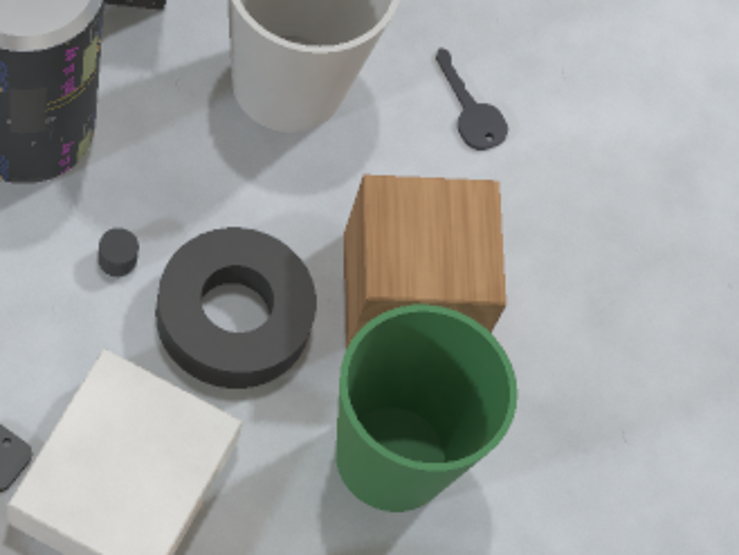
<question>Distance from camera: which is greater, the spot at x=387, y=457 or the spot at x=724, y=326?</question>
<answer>the spot at x=724, y=326</answer>
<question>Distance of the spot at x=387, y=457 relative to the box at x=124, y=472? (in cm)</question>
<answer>about 11.4 centimetres</answer>
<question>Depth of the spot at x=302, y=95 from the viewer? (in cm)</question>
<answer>about 88.6 centimetres</answer>
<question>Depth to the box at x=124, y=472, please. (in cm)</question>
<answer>about 81.6 centimetres</answer>
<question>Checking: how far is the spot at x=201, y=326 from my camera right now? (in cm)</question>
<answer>about 85.7 centimetres</answer>
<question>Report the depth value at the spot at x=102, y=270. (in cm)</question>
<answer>about 88.1 centimetres</answer>
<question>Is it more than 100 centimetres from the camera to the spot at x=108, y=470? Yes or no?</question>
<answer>no</answer>
